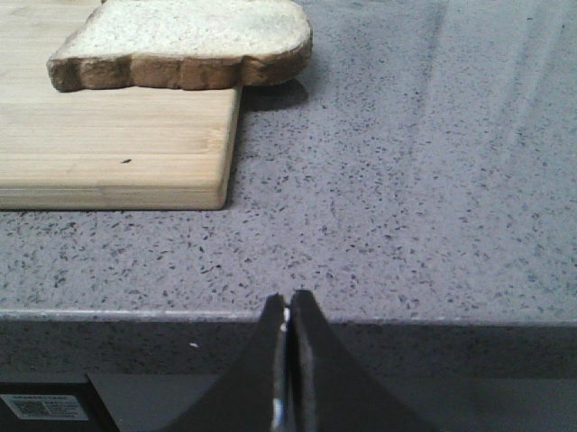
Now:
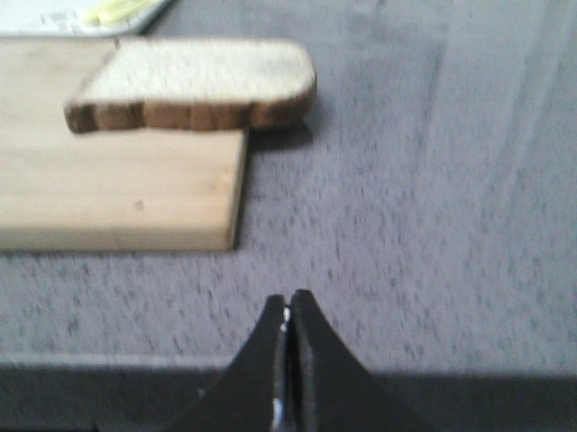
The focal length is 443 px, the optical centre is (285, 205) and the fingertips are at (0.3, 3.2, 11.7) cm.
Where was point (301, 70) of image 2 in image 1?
[296, 25]
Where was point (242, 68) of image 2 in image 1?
[233, 23]
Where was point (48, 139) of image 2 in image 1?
[31, 97]
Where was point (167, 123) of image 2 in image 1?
[155, 81]
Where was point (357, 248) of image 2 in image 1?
[353, 205]
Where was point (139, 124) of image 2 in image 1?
[126, 82]
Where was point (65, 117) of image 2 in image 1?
[49, 74]
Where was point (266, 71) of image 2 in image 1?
[259, 26]
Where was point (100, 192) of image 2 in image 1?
[86, 149]
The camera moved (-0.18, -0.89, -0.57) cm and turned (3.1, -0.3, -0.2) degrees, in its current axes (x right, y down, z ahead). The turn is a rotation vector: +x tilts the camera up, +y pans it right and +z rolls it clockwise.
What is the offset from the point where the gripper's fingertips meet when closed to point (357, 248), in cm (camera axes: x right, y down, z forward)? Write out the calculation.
In image 1: (353, 205)
Lens distortion: small
Corrected for the turn = (353, 205) rotated by (-3.1, 0.3, 0.2) degrees = (355, 229)
Disparity in y = 229 - 248 = -19 px
Pixels from centre = 229 - 205 = 24 px
Depth = (focal length * move down - pixels from centre * move ahead) / disparity = (443 * (-0.89) - 24 * (-0.57)) / (-19) = (-394.27 - (-13.68)) / (-19) = -380.59 / (-19) = 20.0 cm
Right of the camera = (x - centre x) * depth / focal length = (357 - 285) * 20.0 / 443 = 3.3 cm
Down from the camera = (y - centre y) * depth / focal length = (248 - 205) * 20.0 / 443 = 1.9 cm
From the fingertips = (right, down, depth) - fingertips = (3.3, 1.9, 20.0) - (0.3, 3.2, 11.7) = (3.0, -1.3, 8.3) cm
Is that point where the fingertips would close? no
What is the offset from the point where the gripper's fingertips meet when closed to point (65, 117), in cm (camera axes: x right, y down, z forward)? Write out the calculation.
In image 1: (49, 74)
Lens distortion: small
Corrected for the turn = (49, 74) rotated by (-3.1, 0.3, 0.2) degrees = (56, 99)
Disparity in y = 99 - 117 = -18 px
Pixels from centre = 99 - 205 = -106 px
Depth = (focal length * move down - pixels from centre * move ahead) / disparity = (443 * (-0.89) - (-106) * (-0.57)) / (-18) = (-394.27 - 60.42) / (-18) = -454.69 / (-18) = 25.3 cm
Right of the camera = (x - centre x) * depth / focal length = (65 - 285) * 25.3 / 443 = -12.6 cm
Down from the camera = (y - centre y) * depth / focal length = (117 - 205) * 25.3 / 443 = -5.0 cm
From the fingertips = (right, down, depth) - fingertips = (-12.6, -5.0, 25.3) - (0.3, 3.2, 11.7) = (-12.9, -8.2, 13.6) cm
Is that point where the fingertips would close? no
